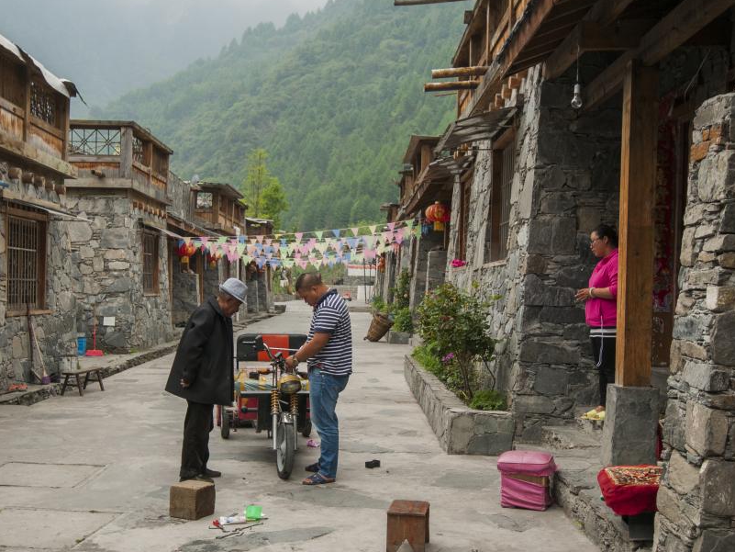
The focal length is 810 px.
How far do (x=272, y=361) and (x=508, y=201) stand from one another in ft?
14.7

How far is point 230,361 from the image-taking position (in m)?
6.61

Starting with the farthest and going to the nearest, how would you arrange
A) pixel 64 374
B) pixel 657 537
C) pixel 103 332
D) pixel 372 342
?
pixel 372 342, pixel 103 332, pixel 64 374, pixel 657 537

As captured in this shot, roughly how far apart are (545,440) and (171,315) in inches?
623

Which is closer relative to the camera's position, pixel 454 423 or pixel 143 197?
pixel 454 423

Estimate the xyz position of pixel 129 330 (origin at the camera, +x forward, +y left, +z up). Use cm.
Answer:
(1707, 508, -116)

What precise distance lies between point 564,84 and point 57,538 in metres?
6.09

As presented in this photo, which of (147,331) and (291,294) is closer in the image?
(147,331)

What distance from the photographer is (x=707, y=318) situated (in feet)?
12.6

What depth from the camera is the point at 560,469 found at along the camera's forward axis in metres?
6.22

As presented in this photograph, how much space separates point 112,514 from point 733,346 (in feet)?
13.6

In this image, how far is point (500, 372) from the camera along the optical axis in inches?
348

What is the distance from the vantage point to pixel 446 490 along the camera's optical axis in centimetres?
640

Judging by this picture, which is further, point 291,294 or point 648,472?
point 291,294

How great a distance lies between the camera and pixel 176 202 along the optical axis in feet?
81.9

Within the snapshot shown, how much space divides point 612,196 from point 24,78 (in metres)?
8.60

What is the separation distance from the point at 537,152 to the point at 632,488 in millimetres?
4301

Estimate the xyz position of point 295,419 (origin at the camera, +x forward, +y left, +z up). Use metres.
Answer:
(6.79, 0.61, -1.21)

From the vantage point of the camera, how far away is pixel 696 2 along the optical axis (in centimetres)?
523

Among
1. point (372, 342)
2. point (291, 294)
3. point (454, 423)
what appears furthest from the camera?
point (291, 294)

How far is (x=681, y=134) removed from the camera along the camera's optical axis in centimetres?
763

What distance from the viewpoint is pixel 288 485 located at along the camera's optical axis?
256 inches

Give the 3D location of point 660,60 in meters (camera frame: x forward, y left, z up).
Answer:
(6.00, -2.12, 1.56)
